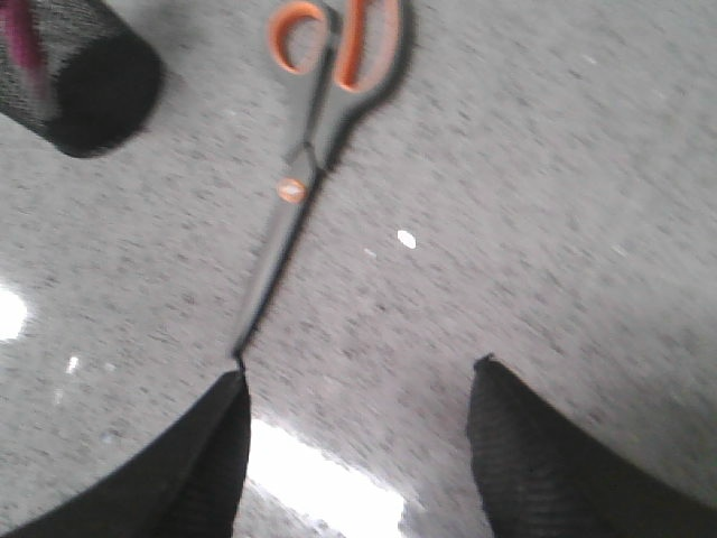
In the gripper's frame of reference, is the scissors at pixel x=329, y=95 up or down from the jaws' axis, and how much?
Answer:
5.1 cm up
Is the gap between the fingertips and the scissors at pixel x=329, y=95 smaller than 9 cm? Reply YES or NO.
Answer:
NO
